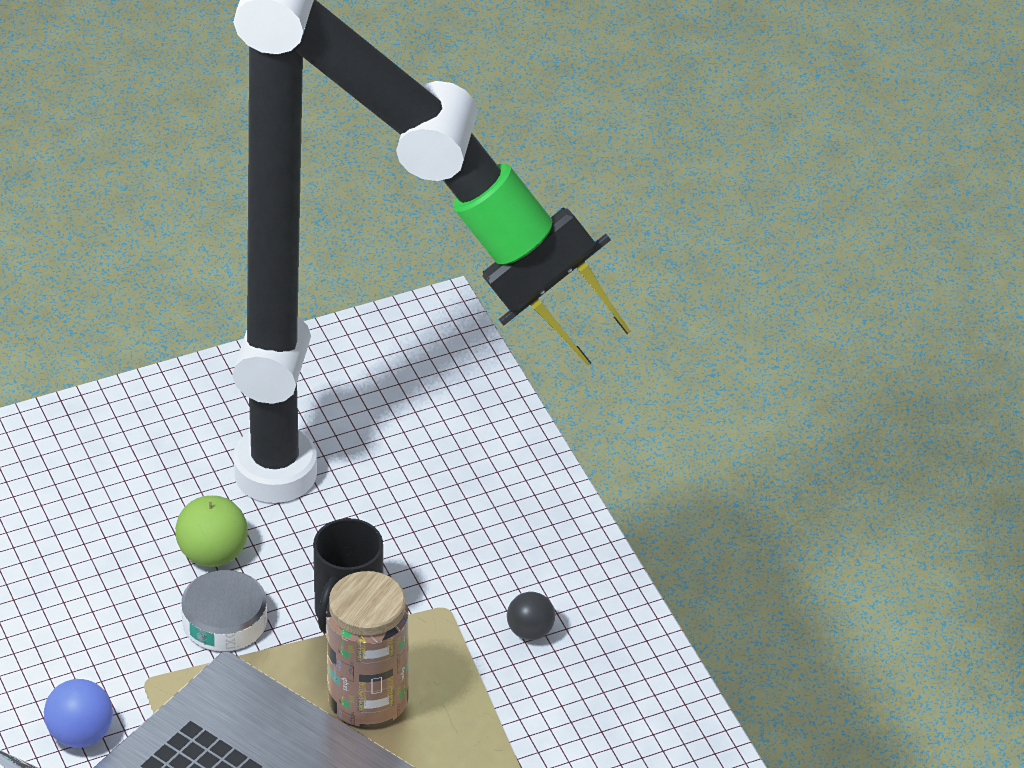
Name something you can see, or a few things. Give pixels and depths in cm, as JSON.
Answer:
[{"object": "ball", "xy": [78, 713], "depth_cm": 387.1}, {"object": "jar", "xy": [367, 649], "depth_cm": 385.2}]

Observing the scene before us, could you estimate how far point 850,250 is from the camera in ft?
18.36

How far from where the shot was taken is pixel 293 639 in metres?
4.02

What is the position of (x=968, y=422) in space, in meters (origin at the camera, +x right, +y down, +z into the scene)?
(0.607, 0.051, 5.364)

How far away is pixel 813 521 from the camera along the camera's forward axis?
5.23 m

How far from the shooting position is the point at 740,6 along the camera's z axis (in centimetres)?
596.5

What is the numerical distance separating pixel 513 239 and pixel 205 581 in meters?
0.48

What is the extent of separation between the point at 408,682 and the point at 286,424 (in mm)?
320

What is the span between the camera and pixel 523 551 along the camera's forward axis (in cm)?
411.1

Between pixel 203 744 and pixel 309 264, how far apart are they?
1729mm

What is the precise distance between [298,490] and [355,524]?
15.4 centimetres

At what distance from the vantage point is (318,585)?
400.0 centimetres

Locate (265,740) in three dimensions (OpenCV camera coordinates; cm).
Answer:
(-23.9, 34.6, 391.1)

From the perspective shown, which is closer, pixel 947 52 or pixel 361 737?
pixel 361 737

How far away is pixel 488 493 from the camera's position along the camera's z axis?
4.17m

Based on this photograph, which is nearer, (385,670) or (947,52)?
(385,670)

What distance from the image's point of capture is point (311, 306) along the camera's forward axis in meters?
5.50
